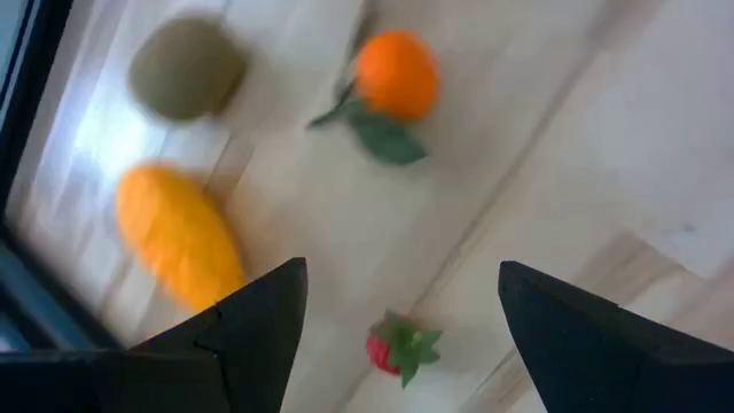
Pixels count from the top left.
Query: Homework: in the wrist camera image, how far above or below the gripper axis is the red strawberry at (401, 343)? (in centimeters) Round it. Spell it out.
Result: eight centimetres down
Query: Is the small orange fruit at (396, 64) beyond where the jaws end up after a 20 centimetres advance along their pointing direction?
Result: no
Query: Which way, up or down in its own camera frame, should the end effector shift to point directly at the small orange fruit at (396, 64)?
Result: up
